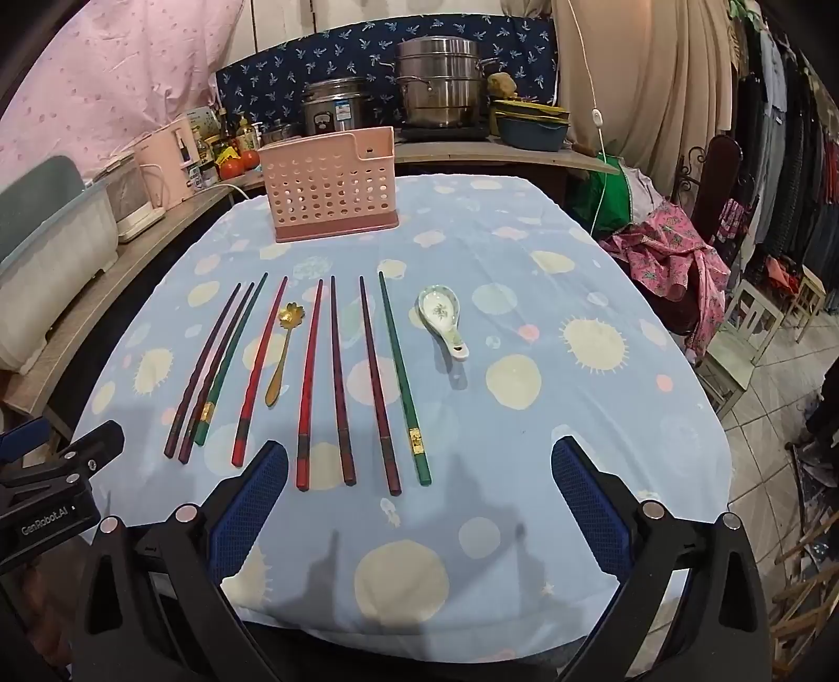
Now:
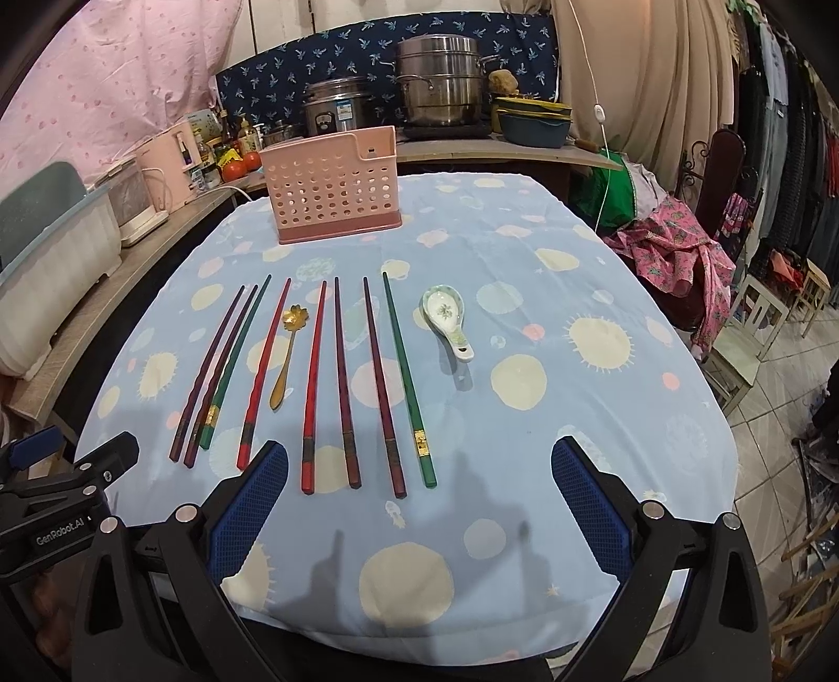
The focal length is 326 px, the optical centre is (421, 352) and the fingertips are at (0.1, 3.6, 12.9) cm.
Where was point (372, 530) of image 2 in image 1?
[366, 527]
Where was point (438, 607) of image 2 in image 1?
[432, 606]
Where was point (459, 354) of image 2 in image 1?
[454, 353]
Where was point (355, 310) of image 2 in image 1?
[351, 309]
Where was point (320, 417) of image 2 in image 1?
[315, 415]
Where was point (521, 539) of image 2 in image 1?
[517, 538]
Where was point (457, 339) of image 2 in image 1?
[453, 338]
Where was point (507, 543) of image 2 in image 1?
[502, 542]
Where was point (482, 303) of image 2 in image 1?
[477, 304]
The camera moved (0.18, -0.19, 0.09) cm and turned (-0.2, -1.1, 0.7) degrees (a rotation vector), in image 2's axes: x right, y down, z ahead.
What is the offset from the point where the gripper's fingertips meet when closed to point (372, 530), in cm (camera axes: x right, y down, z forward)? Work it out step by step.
In image 1: (366, 527)
Lens distortion: too large to triangulate
Depth ≈ 17.1 cm
Right of the camera ≈ -2.9 cm
Down from the camera ≈ 10.6 cm
From the fingertips = (right, down, depth) - fingertips = (-2.9, 10.6, 17.1) - (0.1, 3.6, 12.9) = (-3.0, 7.0, 4.2) cm
If I closed now, would that point be between the fingertips? no
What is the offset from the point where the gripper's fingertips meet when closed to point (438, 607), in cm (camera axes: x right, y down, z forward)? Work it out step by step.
In image 1: (432, 606)
Lens distortion: too large to triangulate
Depth ≈ 13.7 cm
Right of the camera ≈ 0.9 cm
Down from the camera ≈ 13.9 cm
From the fingertips = (right, down, depth) - fingertips = (0.9, 13.9, 13.7) - (0.1, 3.6, 12.9) = (0.8, 10.3, 0.8) cm
If I closed now, would that point be between the fingertips? no
